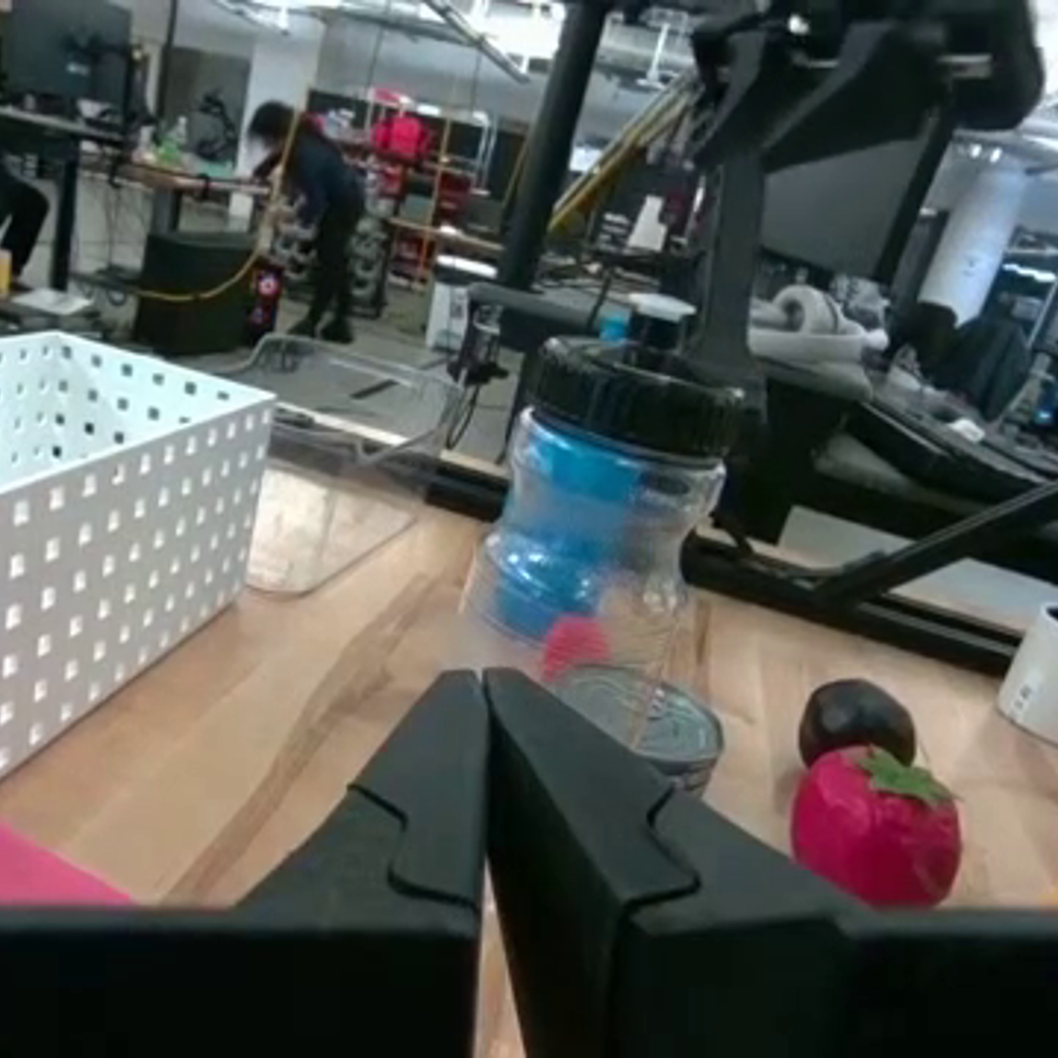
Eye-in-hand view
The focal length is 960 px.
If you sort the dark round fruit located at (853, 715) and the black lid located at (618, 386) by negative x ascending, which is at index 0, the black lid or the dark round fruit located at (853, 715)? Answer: the dark round fruit
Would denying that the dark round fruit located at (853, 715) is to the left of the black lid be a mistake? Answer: no
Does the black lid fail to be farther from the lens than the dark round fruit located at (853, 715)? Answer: yes
